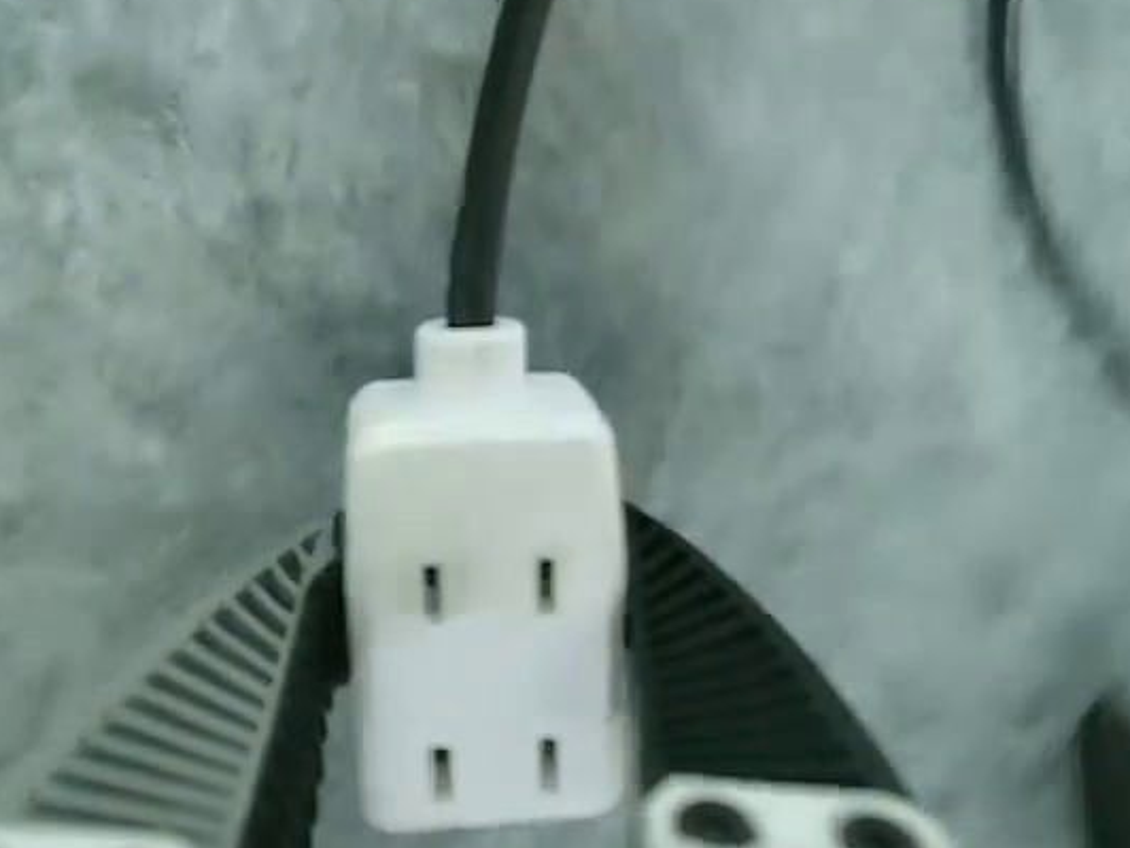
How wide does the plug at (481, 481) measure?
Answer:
3.2 centimetres, roughly.
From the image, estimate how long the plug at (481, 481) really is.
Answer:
5.8 centimetres.
